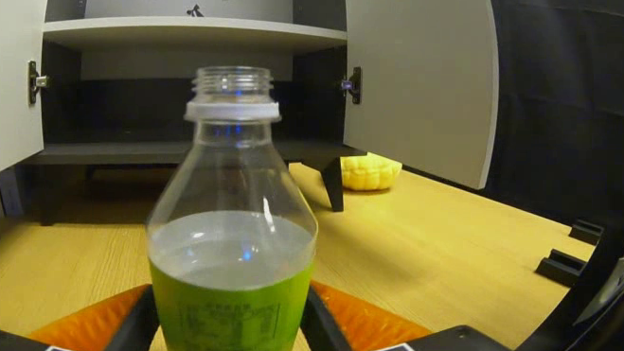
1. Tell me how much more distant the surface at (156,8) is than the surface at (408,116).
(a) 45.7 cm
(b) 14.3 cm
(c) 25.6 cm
(b) 14.3 cm
